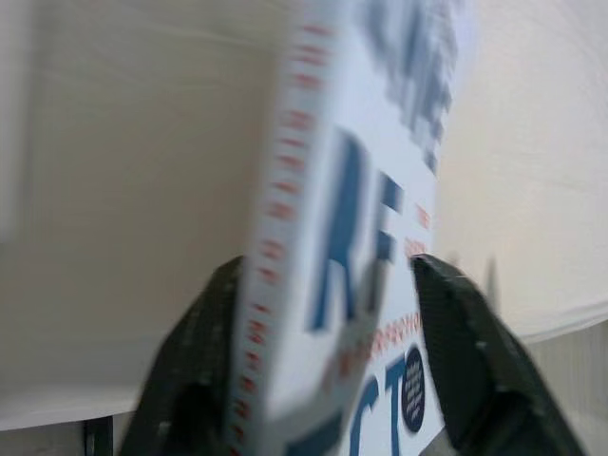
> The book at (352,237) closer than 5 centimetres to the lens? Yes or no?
No
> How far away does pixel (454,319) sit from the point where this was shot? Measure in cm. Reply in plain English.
The z-distance from the camera to pixel (454,319) is 8.0 centimetres.
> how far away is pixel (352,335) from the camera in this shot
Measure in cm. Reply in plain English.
The depth of pixel (352,335) is 9.4 centimetres.
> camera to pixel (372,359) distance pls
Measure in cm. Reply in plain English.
The distance between the lens and pixel (372,359) is 10.8 centimetres.
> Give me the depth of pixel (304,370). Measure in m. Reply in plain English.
Relative to the camera, pixel (304,370) sits at a depth of 0.073 metres.
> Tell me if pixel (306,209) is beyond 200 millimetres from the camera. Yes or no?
No
